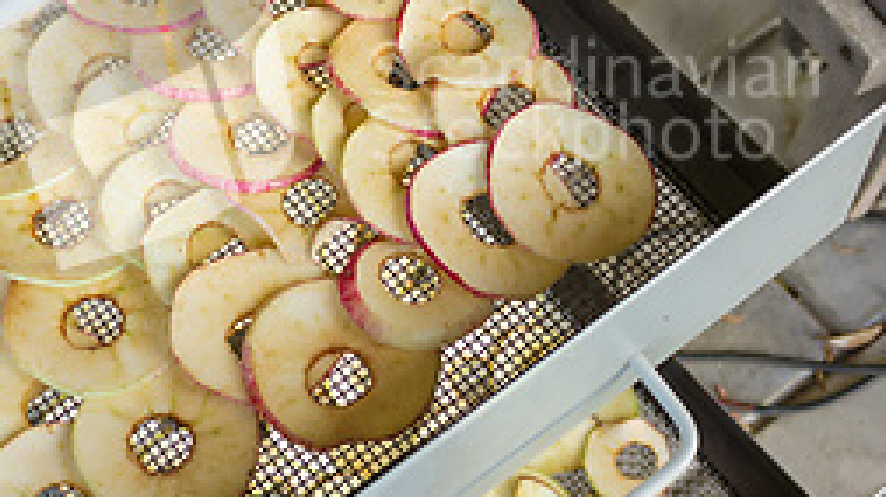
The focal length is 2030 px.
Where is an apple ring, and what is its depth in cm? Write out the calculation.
Position in the image: (330, 372)
Opposite edges: (246, 330), (418, 414)
Span in the image = sqrt((418 - 246)^2 + (414 - 330)^2) = 191 px
Real span: about 7.1 cm
Distance from the camera = focal length * real span / span in the image = 2030 * 7.1 / 191 = 75.5 cm
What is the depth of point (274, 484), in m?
0.76
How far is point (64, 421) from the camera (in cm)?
76.3
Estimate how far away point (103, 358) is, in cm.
75.5
